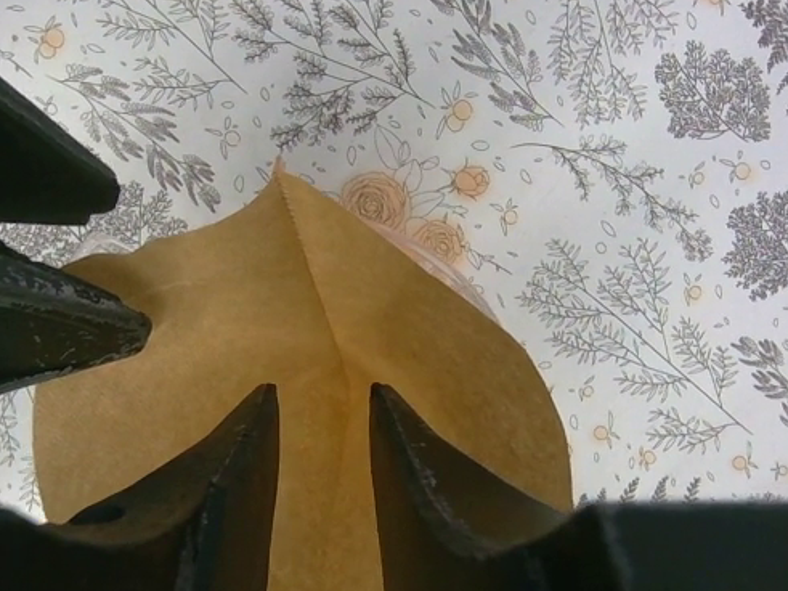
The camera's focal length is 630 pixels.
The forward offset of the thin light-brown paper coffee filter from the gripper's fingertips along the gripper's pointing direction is 0.010 m.
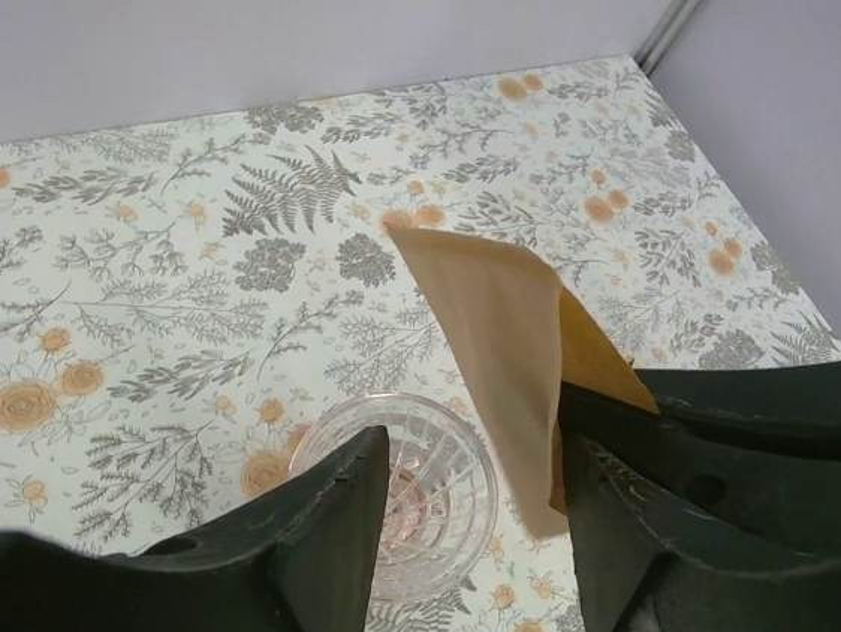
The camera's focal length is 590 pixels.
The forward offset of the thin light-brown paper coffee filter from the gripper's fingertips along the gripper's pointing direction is 0.010 m.
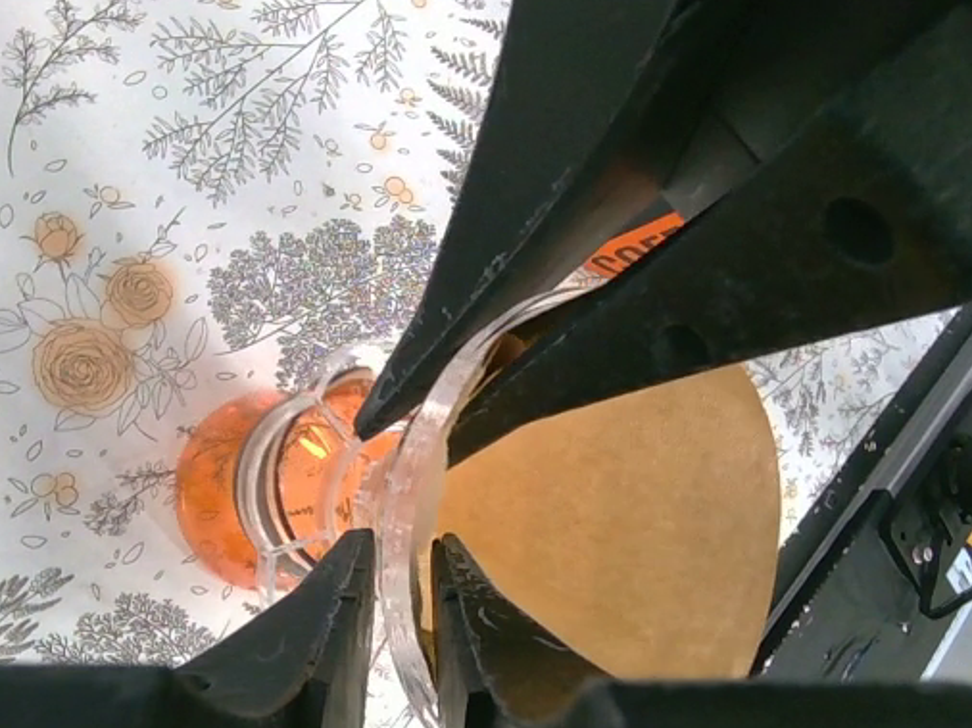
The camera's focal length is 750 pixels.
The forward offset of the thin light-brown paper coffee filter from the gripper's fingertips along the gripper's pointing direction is 0.020 m.
